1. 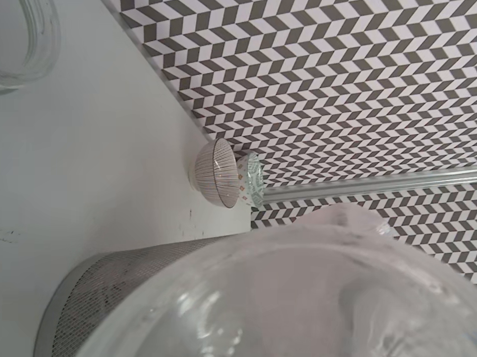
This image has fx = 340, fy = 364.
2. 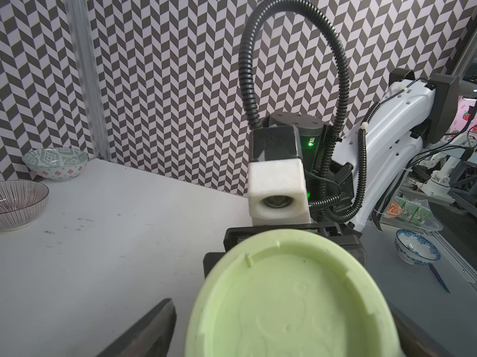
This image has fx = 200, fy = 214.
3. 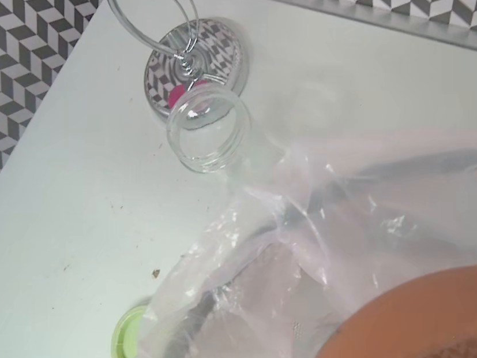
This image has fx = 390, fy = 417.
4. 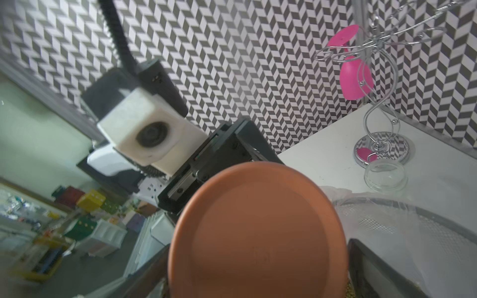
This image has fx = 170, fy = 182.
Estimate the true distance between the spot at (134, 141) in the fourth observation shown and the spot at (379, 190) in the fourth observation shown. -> 58.0 cm
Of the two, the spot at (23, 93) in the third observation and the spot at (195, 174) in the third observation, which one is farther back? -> The spot at (23, 93) in the third observation
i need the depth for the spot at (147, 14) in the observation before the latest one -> 64.6 cm
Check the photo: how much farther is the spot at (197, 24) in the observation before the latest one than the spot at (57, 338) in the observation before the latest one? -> 9.5 cm
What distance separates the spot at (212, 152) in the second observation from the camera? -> 71.2 cm
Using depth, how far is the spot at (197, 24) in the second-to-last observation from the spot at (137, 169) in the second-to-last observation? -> 20.5 cm
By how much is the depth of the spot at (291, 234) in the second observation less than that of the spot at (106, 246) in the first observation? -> 33.2 cm
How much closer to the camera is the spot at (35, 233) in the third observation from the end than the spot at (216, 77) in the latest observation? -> 16.2 cm
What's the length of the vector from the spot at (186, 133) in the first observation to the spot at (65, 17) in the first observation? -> 24.9 cm
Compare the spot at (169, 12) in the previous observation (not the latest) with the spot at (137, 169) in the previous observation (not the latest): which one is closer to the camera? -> The spot at (137, 169) in the previous observation (not the latest)
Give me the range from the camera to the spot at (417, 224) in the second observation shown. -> 68.5 cm
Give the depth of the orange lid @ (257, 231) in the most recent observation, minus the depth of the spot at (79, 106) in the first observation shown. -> -32.8 cm
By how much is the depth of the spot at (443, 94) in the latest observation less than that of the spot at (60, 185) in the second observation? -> 14.7 cm
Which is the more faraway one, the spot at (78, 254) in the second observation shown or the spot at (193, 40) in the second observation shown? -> The spot at (193, 40) in the second observation shown
